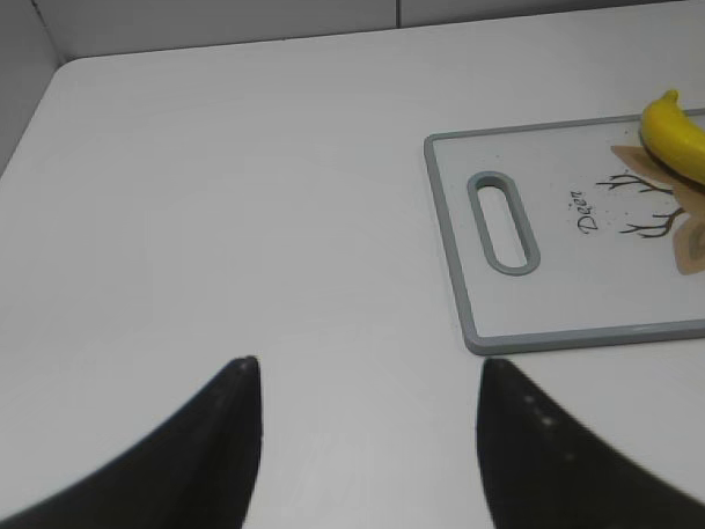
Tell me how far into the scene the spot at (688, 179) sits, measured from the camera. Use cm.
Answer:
It's 45.0cm away.
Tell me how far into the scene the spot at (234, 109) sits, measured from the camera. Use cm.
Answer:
It's 56.5cm away.
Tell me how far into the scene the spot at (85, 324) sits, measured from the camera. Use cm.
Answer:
It's 41.2cm away.
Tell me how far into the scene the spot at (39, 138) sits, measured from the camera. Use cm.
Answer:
It's 55.6cm away.
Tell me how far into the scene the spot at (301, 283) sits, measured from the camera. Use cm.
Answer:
It's 42.2cm away.
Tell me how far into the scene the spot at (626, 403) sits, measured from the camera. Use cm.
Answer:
It's 34.8cm away.
